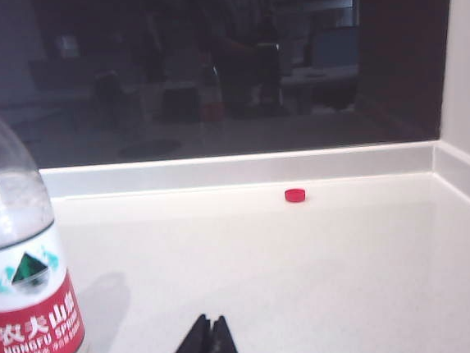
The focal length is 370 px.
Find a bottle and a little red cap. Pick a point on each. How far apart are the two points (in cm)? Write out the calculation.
Bottle: at (23, 302), depth ≈ 22.1 cm
Little red cap: at (294, 194), depth ≈ 59.3 cm
Offset across the image ≈ 21.2 cm
Depth offset = 59.3 - 22.1 = 37.2 cm
Distance = √(offset across the image² + depth offset²) = √(21.2² + 37.2²) = 42.8 cm
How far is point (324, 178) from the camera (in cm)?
67.5
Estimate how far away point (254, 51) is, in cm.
62.5
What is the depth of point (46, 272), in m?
0.229
